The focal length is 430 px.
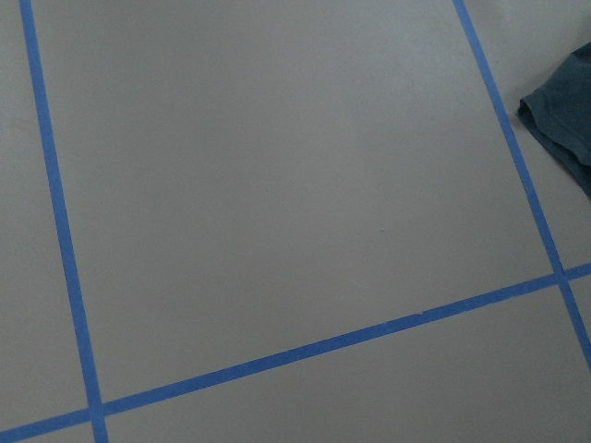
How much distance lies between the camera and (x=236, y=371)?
34.1cm

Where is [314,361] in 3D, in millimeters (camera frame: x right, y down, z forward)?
(15, 111, 347)

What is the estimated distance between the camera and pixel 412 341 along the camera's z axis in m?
0.356

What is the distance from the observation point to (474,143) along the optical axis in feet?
1.295

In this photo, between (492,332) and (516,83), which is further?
(516,83)

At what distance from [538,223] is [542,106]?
0.110 m

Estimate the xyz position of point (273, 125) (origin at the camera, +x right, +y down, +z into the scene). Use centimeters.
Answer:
(-2.0, -8.7, 38.2)

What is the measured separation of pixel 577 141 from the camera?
0.399m

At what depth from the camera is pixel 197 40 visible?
0.392 m

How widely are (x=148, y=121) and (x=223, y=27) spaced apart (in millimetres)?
113

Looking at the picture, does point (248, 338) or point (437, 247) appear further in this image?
point (437, 247)

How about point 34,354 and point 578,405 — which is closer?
point 34,354

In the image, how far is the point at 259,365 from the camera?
13.52 inches

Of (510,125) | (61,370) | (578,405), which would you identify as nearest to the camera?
(61,370)

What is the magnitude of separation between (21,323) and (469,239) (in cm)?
37.5

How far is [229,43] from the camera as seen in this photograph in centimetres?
39.4

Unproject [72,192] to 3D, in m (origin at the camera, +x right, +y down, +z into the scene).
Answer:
(-0.186, -0.026, 0.357)

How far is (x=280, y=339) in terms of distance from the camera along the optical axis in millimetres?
348

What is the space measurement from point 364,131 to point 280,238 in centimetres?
12.4

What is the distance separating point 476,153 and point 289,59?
0.631ft

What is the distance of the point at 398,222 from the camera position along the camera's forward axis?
375mm

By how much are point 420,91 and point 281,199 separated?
0.167 meters

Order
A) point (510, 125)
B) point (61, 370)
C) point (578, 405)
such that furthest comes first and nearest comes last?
1. point (510, 125)
2. point (578, 405)
3. point (61, 370)
